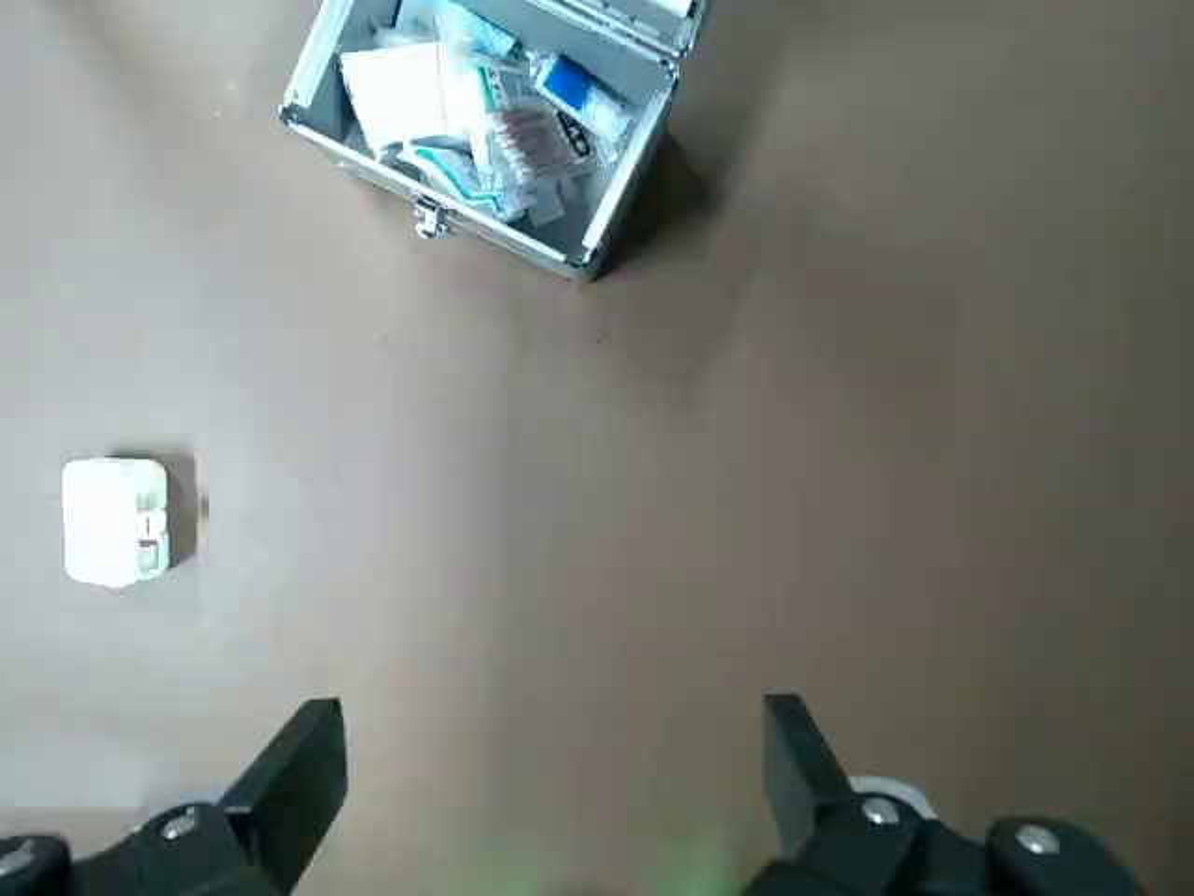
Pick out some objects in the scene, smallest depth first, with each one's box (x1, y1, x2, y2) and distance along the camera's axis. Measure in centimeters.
- silver metal box: [280, 0, 705, 280], 50.3 cm
- clear plastic bag: [451, 63, 612, 190], 56.9 cm
- blue and white packet: [534, 54, 632, 144], 57.9 cm

